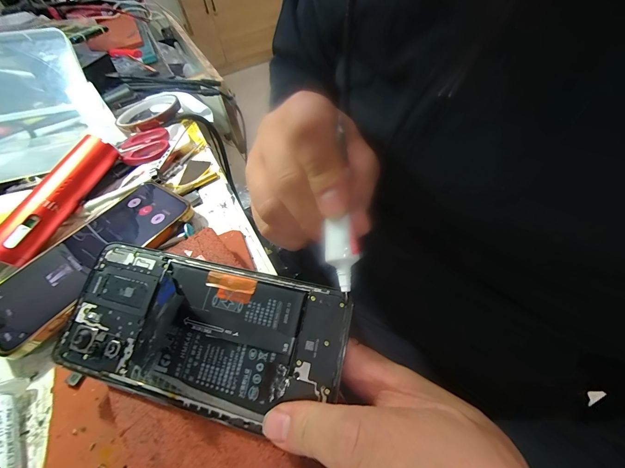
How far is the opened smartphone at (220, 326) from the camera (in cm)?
14.7
